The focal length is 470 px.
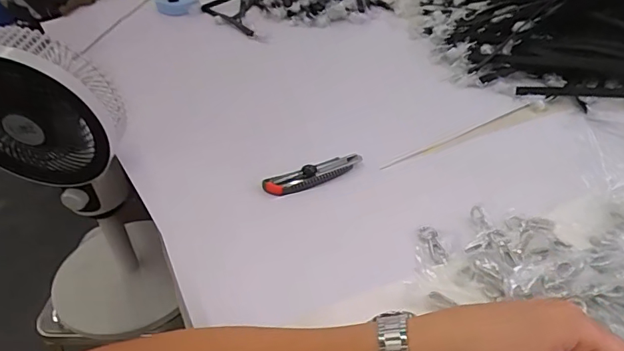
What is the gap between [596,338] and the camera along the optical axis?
0.331m

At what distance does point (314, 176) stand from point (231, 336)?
0.309 m

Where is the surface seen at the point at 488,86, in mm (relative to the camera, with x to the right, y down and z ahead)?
(329, -167, 875)

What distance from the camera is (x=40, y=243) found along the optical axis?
1432 mm

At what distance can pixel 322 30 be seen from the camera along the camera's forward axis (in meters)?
1.185

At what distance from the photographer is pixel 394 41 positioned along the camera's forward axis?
112.5 centimetres

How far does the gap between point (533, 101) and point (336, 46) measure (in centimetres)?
57.9

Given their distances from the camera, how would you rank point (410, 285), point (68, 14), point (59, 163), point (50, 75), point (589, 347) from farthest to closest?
1. point (68, 14)
2. point (59, 163)
3. point (50, 75)
4. point (410, 285)
5. point (589, 347)

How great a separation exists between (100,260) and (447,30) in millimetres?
860

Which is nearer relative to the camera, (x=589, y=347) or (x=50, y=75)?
(x=589, y=347)

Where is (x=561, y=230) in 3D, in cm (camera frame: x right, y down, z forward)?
(30.5, 6.7, 57.3)

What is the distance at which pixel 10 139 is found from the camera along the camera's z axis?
2.100 ft

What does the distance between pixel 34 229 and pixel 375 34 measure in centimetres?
115.7

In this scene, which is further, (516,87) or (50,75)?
(516,87)

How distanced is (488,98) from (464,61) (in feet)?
0.331

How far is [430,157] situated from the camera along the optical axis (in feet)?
2.260

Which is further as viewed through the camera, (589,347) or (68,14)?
(68,14)

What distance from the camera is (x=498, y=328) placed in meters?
0.320

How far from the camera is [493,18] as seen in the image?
1004 millimetres

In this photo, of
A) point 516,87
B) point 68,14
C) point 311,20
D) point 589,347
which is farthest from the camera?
point 68,14

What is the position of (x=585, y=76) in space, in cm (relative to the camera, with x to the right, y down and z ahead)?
(49.1, -17.9, 84.3)

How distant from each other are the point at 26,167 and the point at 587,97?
90.2cm

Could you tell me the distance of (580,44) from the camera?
87.0 cm
